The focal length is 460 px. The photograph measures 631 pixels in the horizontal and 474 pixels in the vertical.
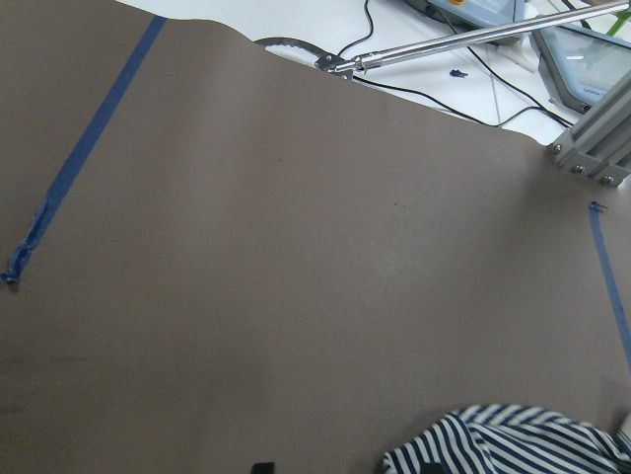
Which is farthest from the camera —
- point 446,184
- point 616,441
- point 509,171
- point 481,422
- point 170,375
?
point 509,171

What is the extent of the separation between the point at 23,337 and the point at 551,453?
292 millimetres

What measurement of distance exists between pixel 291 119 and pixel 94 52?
0.150 m

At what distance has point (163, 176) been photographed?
0.293m

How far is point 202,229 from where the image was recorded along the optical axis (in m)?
0.281

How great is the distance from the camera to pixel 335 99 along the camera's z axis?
386mm

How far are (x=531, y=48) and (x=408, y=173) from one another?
554 millimetres

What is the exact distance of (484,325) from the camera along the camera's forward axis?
0.307 meters

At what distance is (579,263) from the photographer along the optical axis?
1.207ft

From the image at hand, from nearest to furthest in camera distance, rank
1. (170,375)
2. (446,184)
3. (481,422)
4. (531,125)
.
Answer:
(170,375)
(481,422)
(446,184)
(531,125)

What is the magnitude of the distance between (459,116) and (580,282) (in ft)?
1.076

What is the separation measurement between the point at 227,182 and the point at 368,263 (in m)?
0.109

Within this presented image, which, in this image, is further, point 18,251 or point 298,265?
point 298,265

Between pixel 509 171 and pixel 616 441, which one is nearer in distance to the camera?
pixel 616 441

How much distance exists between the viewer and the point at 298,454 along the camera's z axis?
0.228m

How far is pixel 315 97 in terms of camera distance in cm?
38.0

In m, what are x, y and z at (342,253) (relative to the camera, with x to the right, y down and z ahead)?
(0.018, 0.009, 0.304)

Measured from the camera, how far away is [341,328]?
0.273 meters

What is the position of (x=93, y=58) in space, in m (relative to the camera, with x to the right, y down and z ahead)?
(-0.160, -0.130, 0.329)

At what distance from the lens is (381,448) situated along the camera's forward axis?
24.0 cm

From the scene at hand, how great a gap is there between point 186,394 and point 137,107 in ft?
0.656

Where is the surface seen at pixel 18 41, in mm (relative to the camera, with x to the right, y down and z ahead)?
(-207, -137, 317)

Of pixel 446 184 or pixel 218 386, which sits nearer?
pixel 218 386
